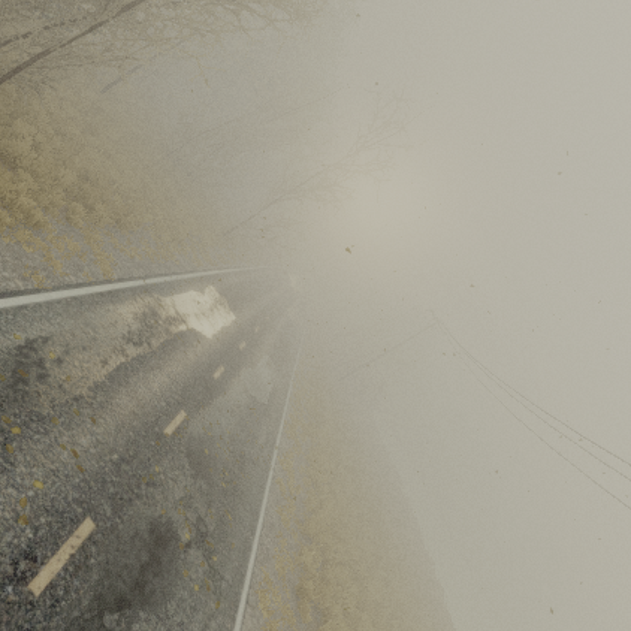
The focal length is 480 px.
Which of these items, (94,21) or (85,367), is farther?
(94,21)

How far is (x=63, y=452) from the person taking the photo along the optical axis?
7418 mm

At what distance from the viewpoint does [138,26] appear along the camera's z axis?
37.5 ft

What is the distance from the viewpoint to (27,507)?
6.23 m

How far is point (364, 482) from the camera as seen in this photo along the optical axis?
2802cm

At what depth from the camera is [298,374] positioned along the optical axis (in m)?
31.0

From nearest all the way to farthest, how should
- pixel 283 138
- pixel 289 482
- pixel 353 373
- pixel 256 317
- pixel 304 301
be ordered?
pixel 289 482 < pixel 256 317 < pixel 283 138 < pixel 353 373 < pixel 304 301

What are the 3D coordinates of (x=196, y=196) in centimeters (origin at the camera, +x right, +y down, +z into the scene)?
(-767, -760, 3224)

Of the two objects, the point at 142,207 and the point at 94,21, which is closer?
the point at 94,21

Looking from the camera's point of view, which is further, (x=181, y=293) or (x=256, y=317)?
(x=256, y=317)

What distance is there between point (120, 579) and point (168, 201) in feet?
67.2

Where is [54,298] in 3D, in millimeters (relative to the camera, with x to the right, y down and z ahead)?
(-5239, -307, 10006)

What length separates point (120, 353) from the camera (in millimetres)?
10917

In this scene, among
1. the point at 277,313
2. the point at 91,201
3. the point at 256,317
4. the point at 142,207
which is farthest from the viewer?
the point at 277,313

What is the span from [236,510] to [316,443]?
13.5m

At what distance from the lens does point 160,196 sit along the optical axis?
2253 cm

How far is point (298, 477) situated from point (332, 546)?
304cm

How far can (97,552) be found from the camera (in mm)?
6797

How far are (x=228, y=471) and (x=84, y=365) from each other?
15.8ft

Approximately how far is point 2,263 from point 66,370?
2.47 metres

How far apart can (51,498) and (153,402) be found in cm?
424
